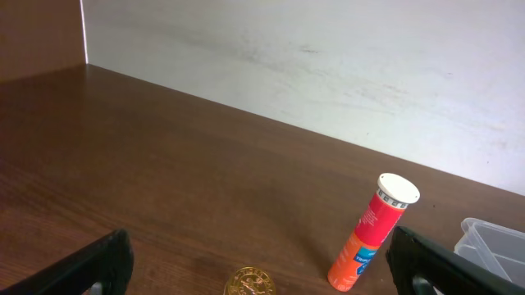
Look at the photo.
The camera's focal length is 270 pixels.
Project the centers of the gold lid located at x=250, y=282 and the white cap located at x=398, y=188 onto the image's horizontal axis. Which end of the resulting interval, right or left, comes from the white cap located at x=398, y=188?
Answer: Right
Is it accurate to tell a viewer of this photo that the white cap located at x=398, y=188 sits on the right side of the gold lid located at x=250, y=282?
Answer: Yes
